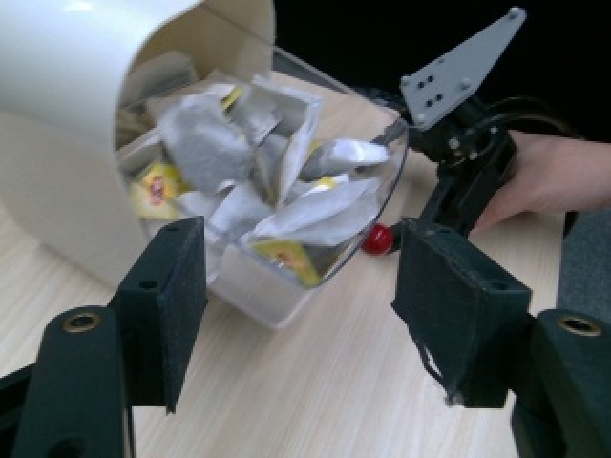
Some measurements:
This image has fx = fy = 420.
**Question:** Pick the farther one: the point at (x=262, y=397) or the point at (x=535, y=405).
**Answer:** the point at (x=262, y=397)

**Question:** Need depth of the point at (x=2, y=336) from the camera. A rough figure will do.
**Answer:** 28 centimeters

**Question:** how much further back is the point at (x=157, y=178) compared to the point at (x=453, y=241)
A rough figure will do.
**Answer:** 11 centimeters

**Question:** For the log: distance between the point at (x=157, y=178) and the point at (x=262, y=397)? A rough figure will do.
**Answer:** 16 centimeters

**Question:** From where this photo was taken, how far away is the point at (x=527, y=352)? A rough figure will do.
**Answer:** 7 centimeters

